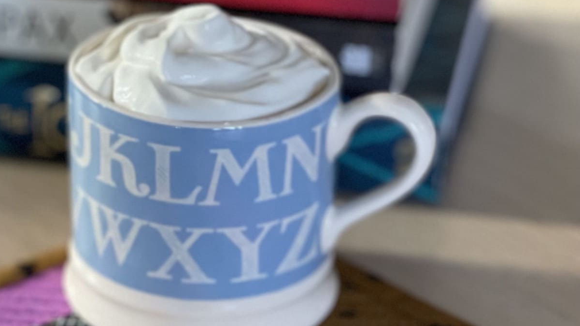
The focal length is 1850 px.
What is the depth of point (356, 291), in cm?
64.8
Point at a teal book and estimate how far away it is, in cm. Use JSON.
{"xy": [428, 85], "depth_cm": 70.4}
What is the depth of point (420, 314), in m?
0.636
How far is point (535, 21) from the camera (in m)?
0.833
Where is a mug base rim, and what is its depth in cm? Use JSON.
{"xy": [207, 320], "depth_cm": 60.7}
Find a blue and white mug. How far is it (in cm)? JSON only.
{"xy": [216, 216], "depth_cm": 58.8}
